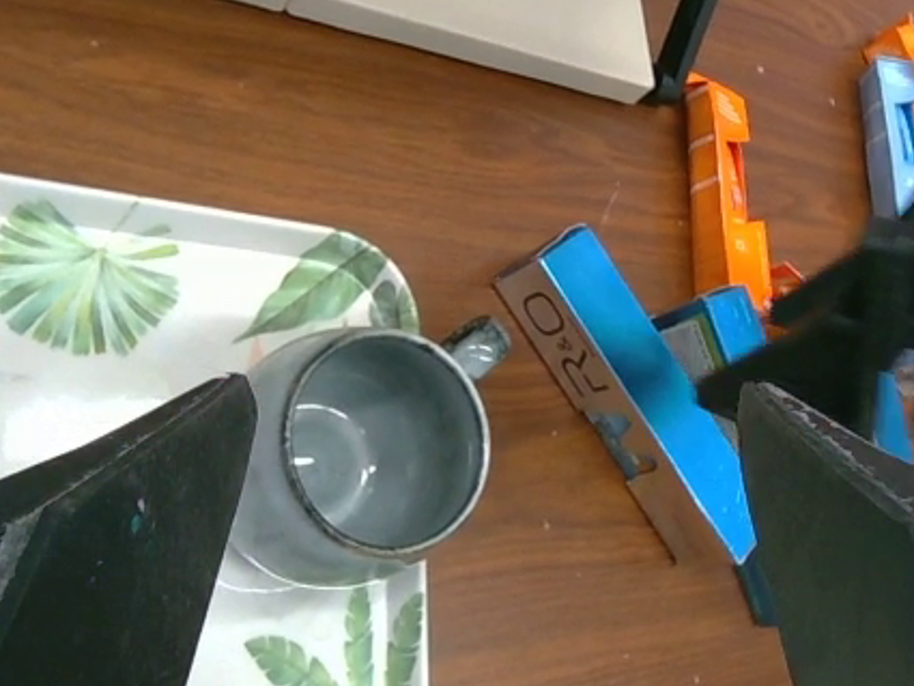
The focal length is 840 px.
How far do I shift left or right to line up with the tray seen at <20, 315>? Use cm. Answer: About 18.8 cm left.
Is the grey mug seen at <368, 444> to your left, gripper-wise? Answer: yep
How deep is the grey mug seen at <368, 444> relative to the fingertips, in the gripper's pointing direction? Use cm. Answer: 10.3 cm.
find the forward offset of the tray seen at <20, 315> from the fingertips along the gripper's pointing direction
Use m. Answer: Estimated 0.115 m.
